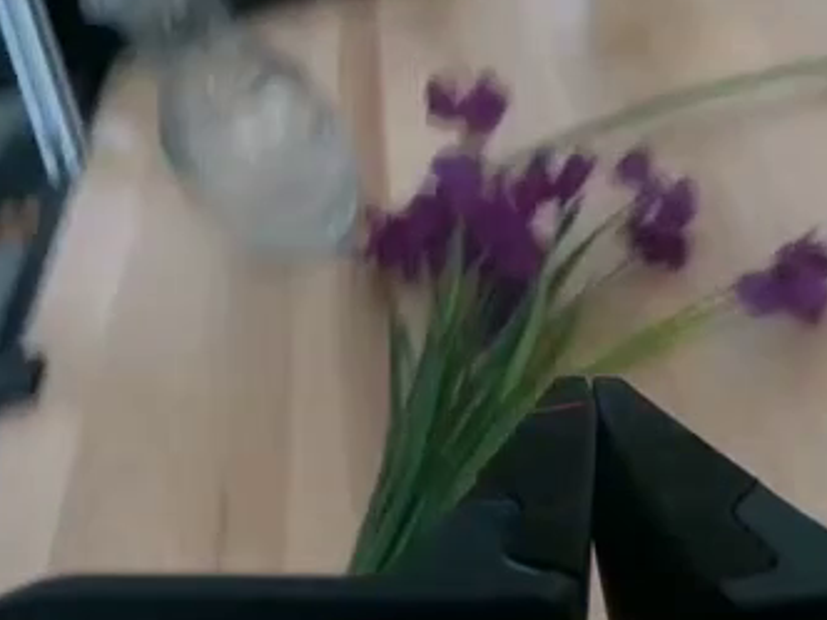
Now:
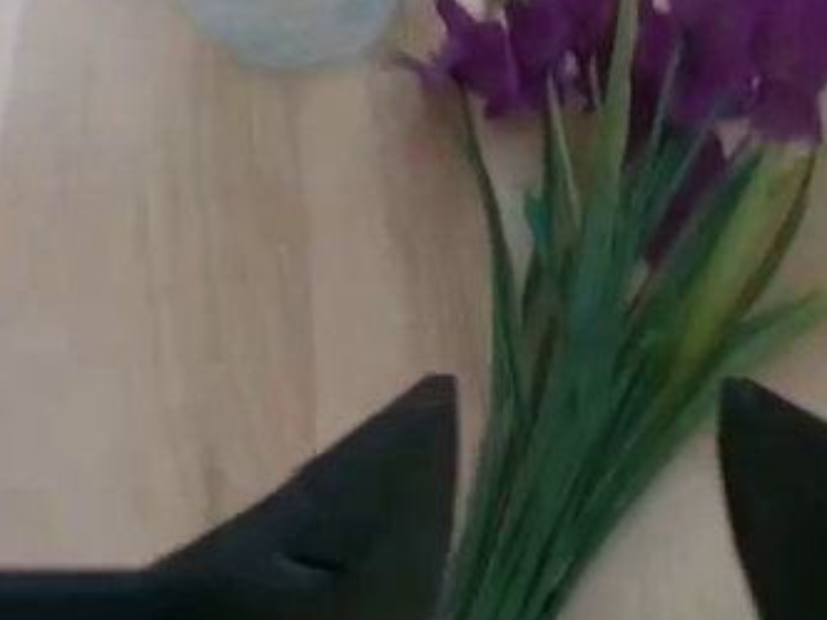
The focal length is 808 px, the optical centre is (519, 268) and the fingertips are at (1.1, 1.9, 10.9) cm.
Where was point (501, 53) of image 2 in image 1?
[407, 238]
